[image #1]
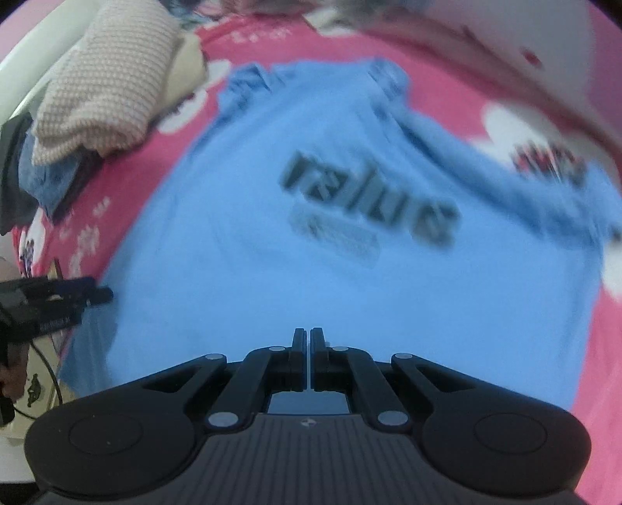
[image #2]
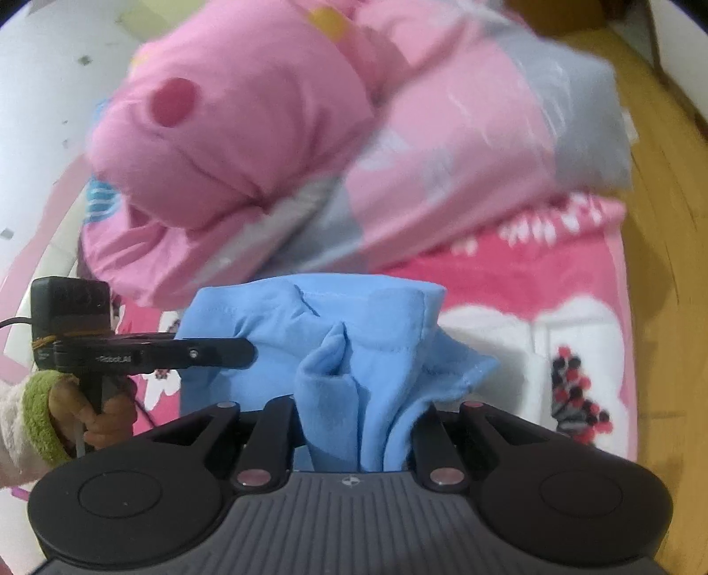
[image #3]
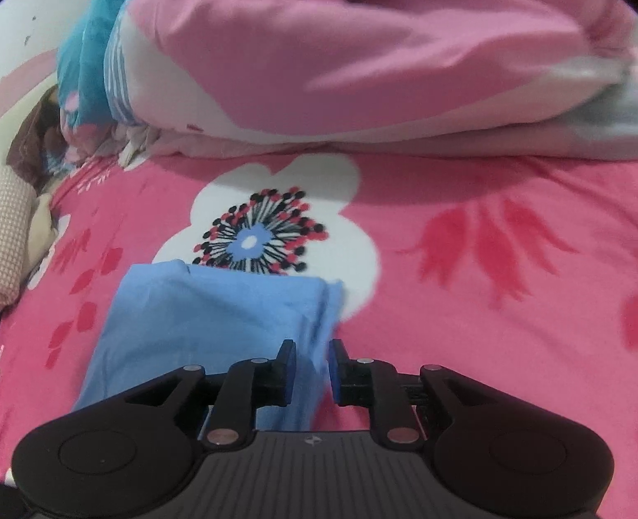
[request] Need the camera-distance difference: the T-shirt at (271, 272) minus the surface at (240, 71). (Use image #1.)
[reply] Looks like -11.0 cm.
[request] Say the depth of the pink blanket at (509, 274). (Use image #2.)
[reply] Maybe 24.8 cm.
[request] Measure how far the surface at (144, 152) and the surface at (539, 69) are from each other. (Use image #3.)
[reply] I'd say 63.2 cm.
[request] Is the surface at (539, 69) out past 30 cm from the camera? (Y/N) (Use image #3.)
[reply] N.
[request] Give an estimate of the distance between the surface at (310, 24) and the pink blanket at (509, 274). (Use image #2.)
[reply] 28.9 cm
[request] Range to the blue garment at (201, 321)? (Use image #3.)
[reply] Looks like 19.9 cm.
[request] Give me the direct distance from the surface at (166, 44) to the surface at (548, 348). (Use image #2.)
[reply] Looks like 44.3 cm.
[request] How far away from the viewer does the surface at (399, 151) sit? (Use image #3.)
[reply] 26.9 cm.
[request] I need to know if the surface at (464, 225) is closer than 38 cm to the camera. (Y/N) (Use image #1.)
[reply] Y.
